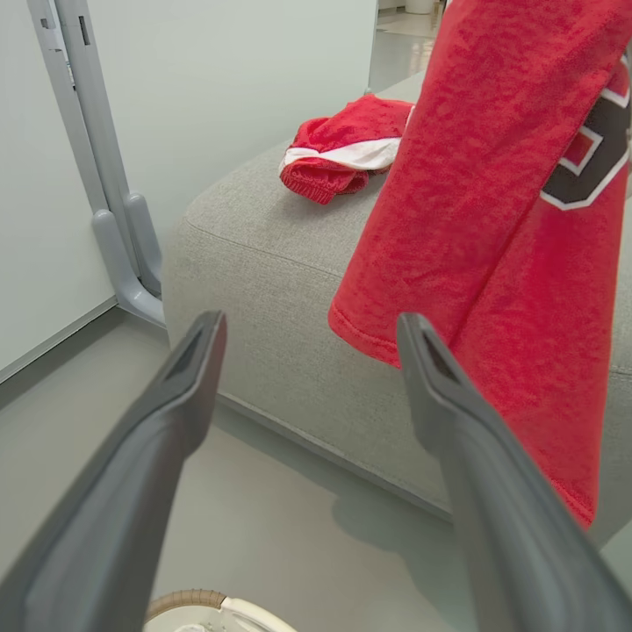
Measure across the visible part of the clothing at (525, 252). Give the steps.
True size ~ 12.9 cm
Edges: (361, 235), (616, 262)
Size in pixels = sqrt((616 - 361)**2 + (262 - 235)**2) = 256 px
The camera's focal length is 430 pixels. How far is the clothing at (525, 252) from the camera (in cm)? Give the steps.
Depth = focal length * true size / size in pixels = 430 * 12.9 / 256 = 21.7 cm
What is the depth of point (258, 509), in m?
0.549
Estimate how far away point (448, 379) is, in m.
0.085
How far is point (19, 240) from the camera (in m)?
0.583
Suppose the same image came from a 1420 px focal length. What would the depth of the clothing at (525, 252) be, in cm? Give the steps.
Depth = focal length * true size / size in pixels = 1420 * 12.9 / 256 = 71.6 cm
